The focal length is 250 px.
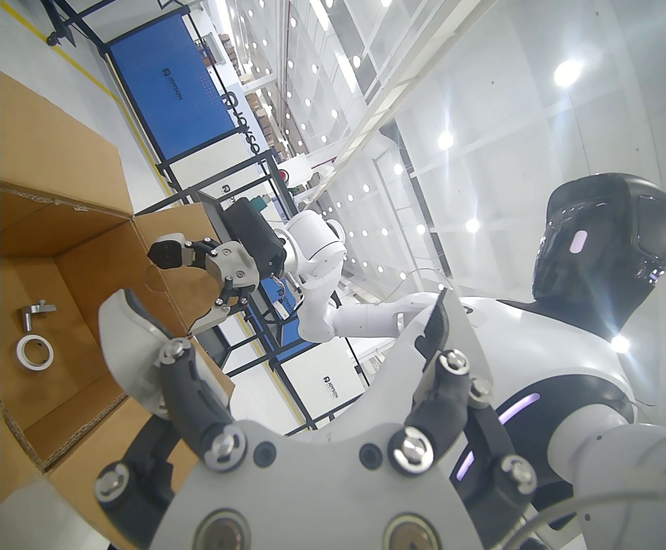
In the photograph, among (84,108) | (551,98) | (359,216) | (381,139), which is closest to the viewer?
(84,108)

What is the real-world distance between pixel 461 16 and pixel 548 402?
564.8cm

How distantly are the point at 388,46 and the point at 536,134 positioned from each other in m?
2.983

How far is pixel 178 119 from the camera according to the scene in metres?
2.698

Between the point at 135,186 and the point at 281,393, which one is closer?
the point at 135,186

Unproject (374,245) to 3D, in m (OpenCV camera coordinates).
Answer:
(1.630, -1.000, 7.250)

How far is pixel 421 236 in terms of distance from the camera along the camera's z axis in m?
5.922

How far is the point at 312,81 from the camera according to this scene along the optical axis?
19.590 ft

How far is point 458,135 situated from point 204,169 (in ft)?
14.618

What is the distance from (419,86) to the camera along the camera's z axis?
183.62 inches

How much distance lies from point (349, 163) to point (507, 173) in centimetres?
392.9

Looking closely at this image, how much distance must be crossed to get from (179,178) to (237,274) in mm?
3153

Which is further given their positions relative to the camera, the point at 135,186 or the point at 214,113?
the point at 214,113

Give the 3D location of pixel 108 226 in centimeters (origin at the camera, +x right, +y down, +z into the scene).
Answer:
(-34.7, -8.7, 39.5)

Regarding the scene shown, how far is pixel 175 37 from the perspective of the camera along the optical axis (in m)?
2.520

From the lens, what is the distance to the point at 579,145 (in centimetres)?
336.7

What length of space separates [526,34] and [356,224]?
5.027 meters

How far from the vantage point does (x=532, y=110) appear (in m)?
3.435

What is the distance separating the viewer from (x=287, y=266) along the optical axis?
37.5 centimetres

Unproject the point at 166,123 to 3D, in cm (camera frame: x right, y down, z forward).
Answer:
(-171.5, -175.3, 269.1)

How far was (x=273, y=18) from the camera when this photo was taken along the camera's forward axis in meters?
4.937

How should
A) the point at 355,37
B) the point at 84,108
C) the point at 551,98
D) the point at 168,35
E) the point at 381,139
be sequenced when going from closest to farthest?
1. the point at 84,108
2. the point at 168,35
3. the point at 551,98
4. the point at 355,37
5. the point at 381,139
